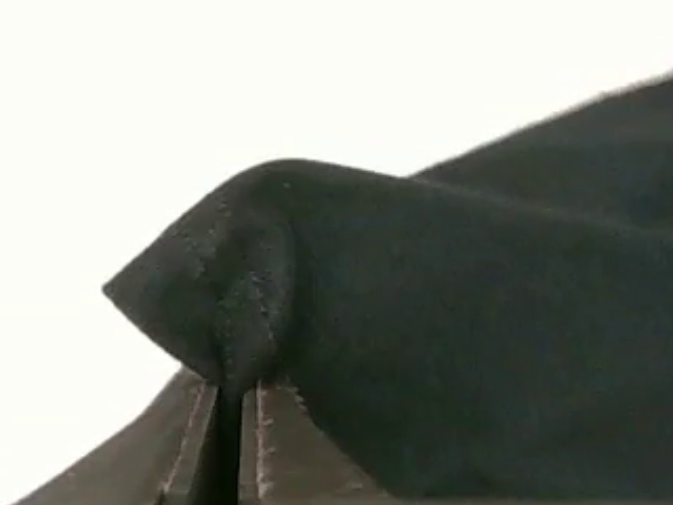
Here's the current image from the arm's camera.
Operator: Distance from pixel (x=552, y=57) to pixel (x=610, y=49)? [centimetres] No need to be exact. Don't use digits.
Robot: Two centimetres.
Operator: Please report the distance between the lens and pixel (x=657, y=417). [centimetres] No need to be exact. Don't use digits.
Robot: Twenty-eight centimetres.
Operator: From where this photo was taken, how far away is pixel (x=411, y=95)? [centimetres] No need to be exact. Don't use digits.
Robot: Thirty-three centimetres.
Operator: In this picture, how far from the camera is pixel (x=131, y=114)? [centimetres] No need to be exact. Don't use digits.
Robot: Thirty-four centimetres.
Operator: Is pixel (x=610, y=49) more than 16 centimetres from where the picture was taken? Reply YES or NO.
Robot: YES.
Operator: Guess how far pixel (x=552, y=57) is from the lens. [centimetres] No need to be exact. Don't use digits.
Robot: Thirty-three centimetres.
